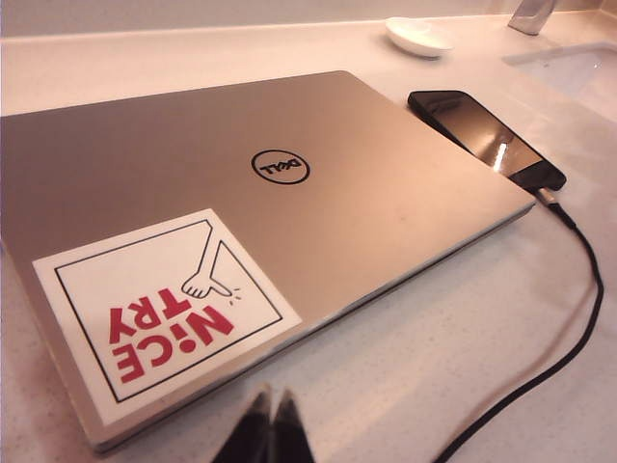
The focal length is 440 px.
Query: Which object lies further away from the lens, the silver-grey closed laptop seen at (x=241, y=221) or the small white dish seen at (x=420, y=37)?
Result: The small white dish
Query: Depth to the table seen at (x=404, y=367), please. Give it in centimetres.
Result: About 22.7 centimetres
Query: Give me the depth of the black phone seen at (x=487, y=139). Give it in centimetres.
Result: About 41.7 centimetres
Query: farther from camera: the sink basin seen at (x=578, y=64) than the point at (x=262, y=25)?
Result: Yes
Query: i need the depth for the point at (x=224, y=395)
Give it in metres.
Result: About 0.196 metres
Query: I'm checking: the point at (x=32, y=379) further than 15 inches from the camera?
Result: No
